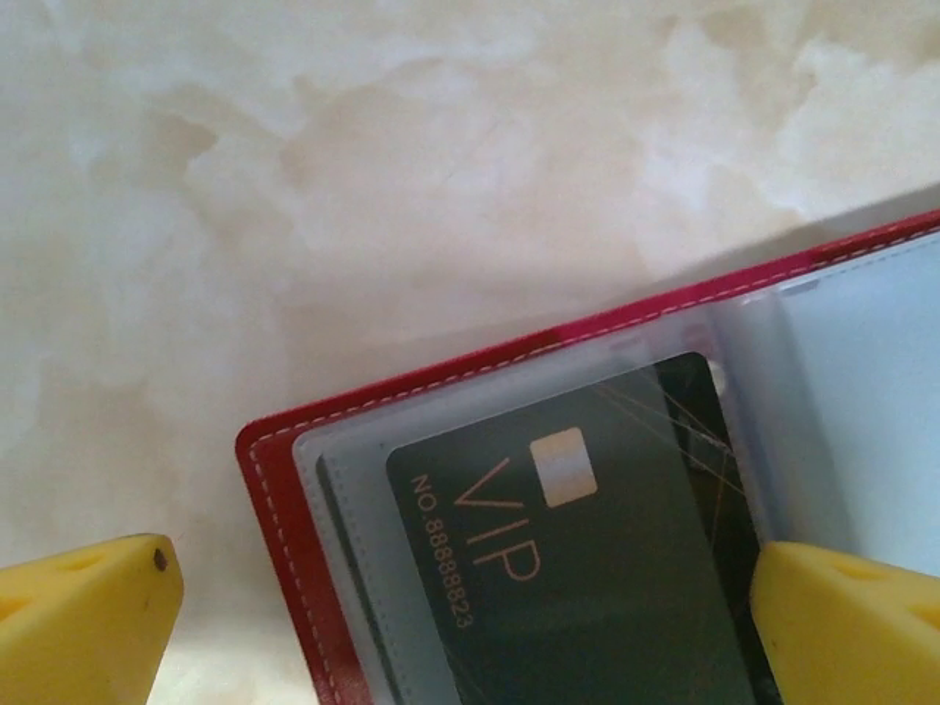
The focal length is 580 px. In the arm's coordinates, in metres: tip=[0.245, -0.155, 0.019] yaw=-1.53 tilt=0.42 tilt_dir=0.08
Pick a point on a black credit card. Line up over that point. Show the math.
Black credit card: at (579, 528)
Where the gripper would land: (465, 568)
Gap right in the picture ~ 0.017 m
Gap up in the picture ~ 0.007 m
Picture right, in the arm's axes = (cos(yaw), sin(yaw)) = (cos(-1.53), sin(-1.53)) = (0.041, -0.999)
Picture up, in the arm's axes = (-sin(yaw), cos(yaw)) = (0.999, 0.041)
Move = gap right * picture right + gap up * picture up = 0.017 * (0.041, -0.999) + 0.007 * (0.999, 0.041) = (0.008, -0.017) m
Target = tip + move = (0.245, -0.155) + (0.008, -0.017) = (0.253, -0.172) m
Distance to move = sqrt(0.008**2 + (-0.017)**2) = 0.019 m
Already lined up (within 0.02 m)? 0.019 < 0.02, so yes
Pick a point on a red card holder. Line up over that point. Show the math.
Red card holder: at (266, 441)
Where the gripper would land: (465, 568)
Gap right in the picture ~ -0.034 m
Gap up in the picture ~ 0.019 m
Picture right, in the arm's axes = (cos(yaw), sin(yaw)) = (cos(-1.53), sin(-1.53)) = (0.041, -0.999)
Picture up, in the arm's axes = (-sin(yaw), cos(yaw)) = (0.999, 0.041)
Move = gap right * picture right + gap up * picture up = -0.034 * (0.041, -0.999) + 0.019 * (0.999, 0.041) = (0.018, 0.035) m
Target = tip + move = (0.245, -0.155) + (0.018, 0.035) = (0.263, -0.120) m
Distance to move = sqrt(0.018**2 + 0.035**2) = 0.039 m
Already lined up (within 0.02 m)? 0.039 >= 0.02, so no
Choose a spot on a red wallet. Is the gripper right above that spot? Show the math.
Red wallet: at (817, 341)
Where the gripper would land: (465, 568)
Gap right in the picture ~ 0.055 m
Gap up in the picture ~ 0.037 m
Picture right, in the arm's axes = (cos(yaw), sin(yaw)) = (cos(-1.53), sin(-1.53)) = (0.041, -0.999)
Picture up, in the arm's axes = (-sin(yaw), cos(yaw)) = (0.999, 0.041)
Move = gap right * picture right + gap up * picture up = 0.055 * (0.041, -0.999) + 0.037 * (0.999, 0.041) = (0.039, -0.053) m
Target = tip + move = (0.245, -0.155) + (0.039, -0.053) = (0.284, -0.208) m
Distance to move = sqrt(0.039**2 + (-0.053)**2) = 0.066 m
Lined up (within 0.02 m)? 0.066 >= 0.02, so no
